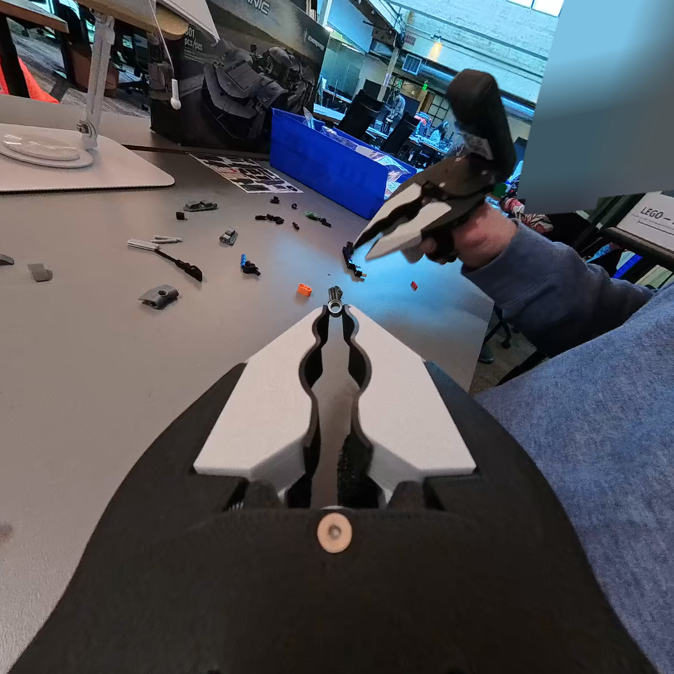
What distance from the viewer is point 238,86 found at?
1.795 ft

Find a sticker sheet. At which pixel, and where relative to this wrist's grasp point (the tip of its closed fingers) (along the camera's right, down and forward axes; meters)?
[247,173], offset (-0.173, -0.301, 0.395)

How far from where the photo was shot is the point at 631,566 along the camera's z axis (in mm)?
116

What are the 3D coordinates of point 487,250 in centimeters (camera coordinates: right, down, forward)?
(18.0, -10.3, 33.8)

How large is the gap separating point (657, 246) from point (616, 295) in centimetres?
32.8

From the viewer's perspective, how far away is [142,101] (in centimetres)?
340.5

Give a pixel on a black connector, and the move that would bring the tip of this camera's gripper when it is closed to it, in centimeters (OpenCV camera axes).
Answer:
(247, 264), offset (-9.5, -6.1, 14.9)

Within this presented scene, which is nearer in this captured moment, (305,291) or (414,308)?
(305,291)

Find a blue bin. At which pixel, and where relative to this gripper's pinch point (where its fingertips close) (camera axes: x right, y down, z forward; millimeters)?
(328, 164), offset (-17, -331, 418)

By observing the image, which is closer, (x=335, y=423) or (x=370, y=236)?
(x=335, y=423)

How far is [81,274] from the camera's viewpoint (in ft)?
0.726

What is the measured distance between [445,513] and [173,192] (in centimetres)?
46.3

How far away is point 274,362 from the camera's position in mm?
94

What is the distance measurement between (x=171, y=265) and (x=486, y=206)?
1.119ft

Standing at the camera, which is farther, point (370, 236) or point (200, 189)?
point (200, 189)

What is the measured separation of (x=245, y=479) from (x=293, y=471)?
0.013 meters

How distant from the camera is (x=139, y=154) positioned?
1.409ft

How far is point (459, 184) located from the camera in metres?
0.301

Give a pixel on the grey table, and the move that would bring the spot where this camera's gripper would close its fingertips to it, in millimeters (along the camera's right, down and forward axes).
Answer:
(110, 365), offset (-142, 33, 26)

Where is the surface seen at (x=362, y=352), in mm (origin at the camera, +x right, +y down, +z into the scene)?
(9, 5, 99)

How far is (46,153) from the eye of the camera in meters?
0.311
